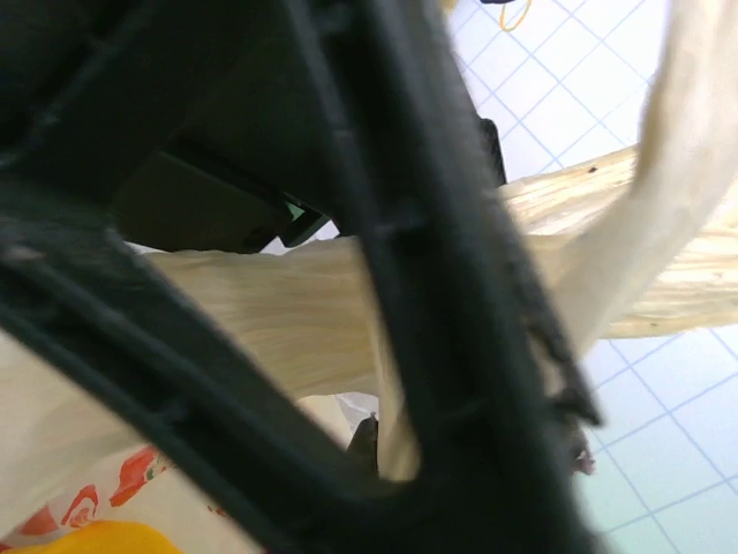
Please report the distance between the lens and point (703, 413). I'd say 49.6 cm.
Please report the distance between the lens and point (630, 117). I'd say 57.9 cm.
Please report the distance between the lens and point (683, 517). I'd say 49.3 cm.
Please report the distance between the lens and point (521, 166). I'd say 64.8 cm.
